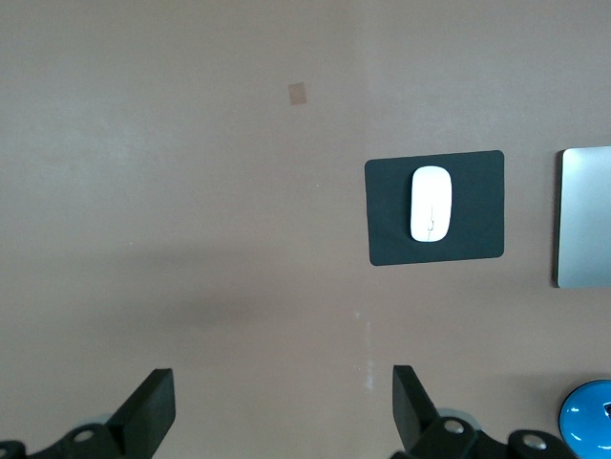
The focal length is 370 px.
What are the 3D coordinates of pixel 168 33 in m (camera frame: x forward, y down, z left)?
(0.529, -0.287, 0.202)

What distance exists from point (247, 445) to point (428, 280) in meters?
0.419

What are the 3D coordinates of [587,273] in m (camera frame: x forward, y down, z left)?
(0.565, 0.062, -0.430)

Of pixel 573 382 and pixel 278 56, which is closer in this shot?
pixel 278 56

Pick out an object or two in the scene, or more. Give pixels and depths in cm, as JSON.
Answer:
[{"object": "mouse", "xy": [430, 203], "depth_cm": 54.5}]

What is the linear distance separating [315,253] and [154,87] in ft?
1.132

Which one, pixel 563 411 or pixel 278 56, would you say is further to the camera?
pixel 563 411

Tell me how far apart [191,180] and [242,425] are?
42.1 cm

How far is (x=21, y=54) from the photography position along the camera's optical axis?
1.772ft

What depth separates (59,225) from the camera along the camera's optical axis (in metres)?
0.582

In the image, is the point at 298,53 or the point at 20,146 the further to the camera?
the point at 20,146

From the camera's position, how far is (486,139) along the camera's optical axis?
54.0 cm

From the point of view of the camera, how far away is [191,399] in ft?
2.055

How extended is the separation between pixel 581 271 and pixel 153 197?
0.671 m

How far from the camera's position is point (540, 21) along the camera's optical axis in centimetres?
51.1

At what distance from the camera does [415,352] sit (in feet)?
1.967

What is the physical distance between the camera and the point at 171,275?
23.26 inches

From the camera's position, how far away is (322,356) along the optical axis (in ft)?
1.987
